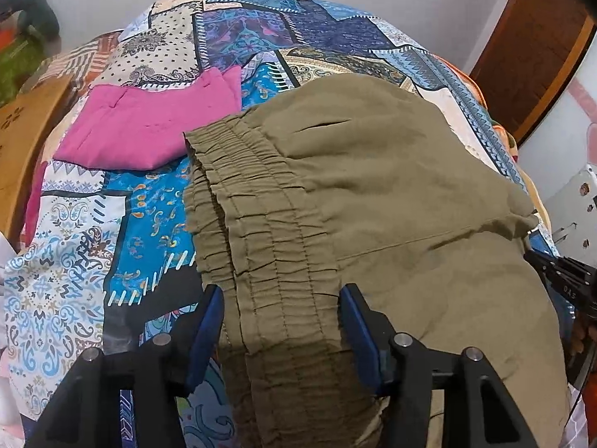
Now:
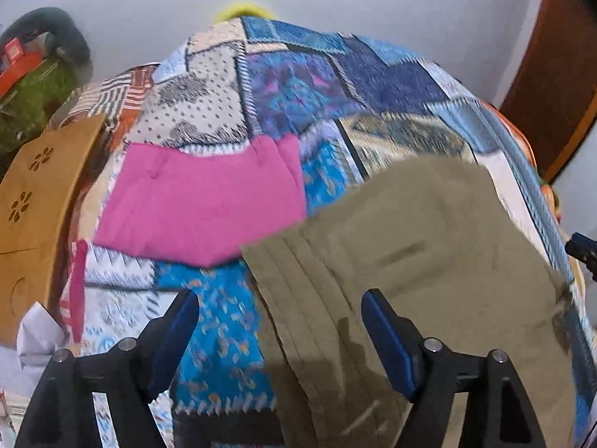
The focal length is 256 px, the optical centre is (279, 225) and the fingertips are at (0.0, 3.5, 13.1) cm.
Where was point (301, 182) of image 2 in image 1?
[239, 95]
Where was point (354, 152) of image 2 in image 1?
[288, 69]
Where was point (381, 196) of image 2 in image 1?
[312, 95]
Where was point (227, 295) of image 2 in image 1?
[166, 188]
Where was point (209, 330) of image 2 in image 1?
[147, 222]
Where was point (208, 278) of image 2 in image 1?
[152, 181]
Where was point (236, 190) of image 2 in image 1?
[182, 107]
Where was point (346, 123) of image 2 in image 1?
[284, 51]
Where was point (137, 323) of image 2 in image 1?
[83, 224]
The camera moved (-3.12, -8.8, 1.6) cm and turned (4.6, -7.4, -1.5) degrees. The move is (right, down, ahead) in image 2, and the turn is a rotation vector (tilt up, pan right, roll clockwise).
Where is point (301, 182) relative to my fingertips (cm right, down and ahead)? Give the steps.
Match in image 1: (239, 95)
Lens distortion: too large to triangulate
Depth by eye ≈ 27.0 cm
Right of the camera = (x - centre x) × depth / focal length = (301 - 279) × 27.0 / 256 = 2.3 cm
Down from the camera = (y - centre y) × depth / focal length = (182 - 225) × 27.0 / 256 = -4.5 cm
From the fingertips = (right, down, depth) - fingertips = (2.3, -4.5, 27.0) - (0.0, 3.5, 13.1) = (2.3, -8.0, 13.9) cm
Between the fingers? no
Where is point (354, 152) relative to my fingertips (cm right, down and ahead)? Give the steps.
Match in image 1: (288, 69)
Lens distortion: too large to triangulate
Depth by eye ≈ 26.8 cm
Right of the camera ≈ 8.3 cm
Down from the camera ≈ -8.2 cm
From the fingertips = (right, down, depth) - fingertips = (8.3, -8.2, 26.8) - (0.0, 3.5, 13.1) = (8.3, -11.7, 13.7) cm
Between the fingers? no
